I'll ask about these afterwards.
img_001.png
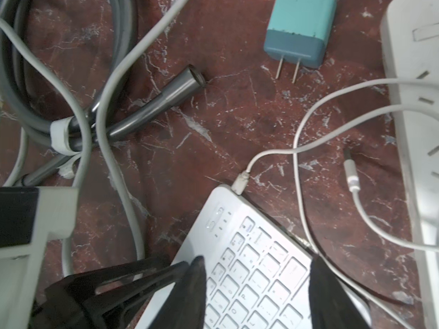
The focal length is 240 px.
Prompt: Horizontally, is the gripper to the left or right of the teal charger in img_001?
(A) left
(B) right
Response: (A)

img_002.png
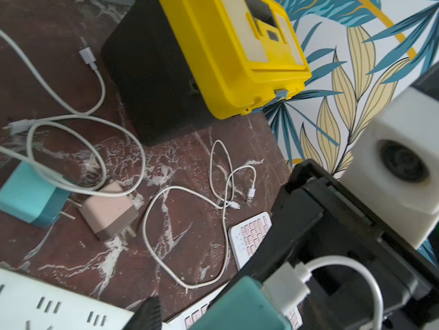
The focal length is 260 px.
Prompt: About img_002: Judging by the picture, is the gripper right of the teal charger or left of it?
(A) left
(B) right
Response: (B)

